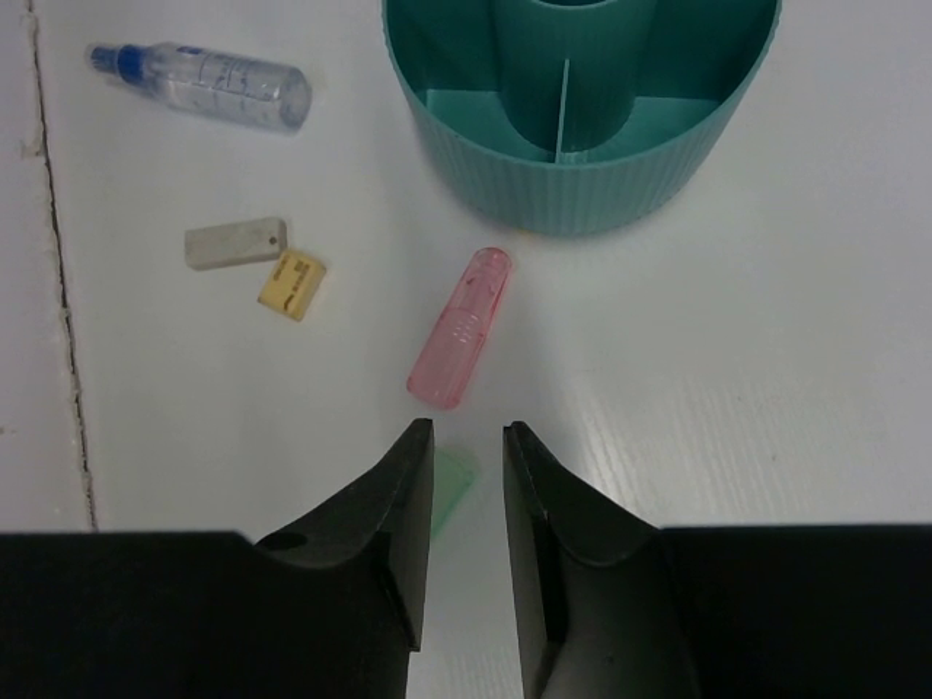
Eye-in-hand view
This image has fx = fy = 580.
Which would be closer to the fingertips, the pink marker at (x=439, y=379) or the blue cap? Answer in a sentence. The jaws are nearer to one of the pink marker and the blue cap, namely the pink marker.
hmm, the round teal organiser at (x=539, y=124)... left of my hand or right? Answer in a sentence. With the gripper as reference, the round teal organiser sits to the right.
Along the tool's pointing axis, how far past the tip is the round teal organiser? Answer in a sentence. Projected onto the approach axis, the distance from the fingertips to the round teal organiser comes to 172 mm.
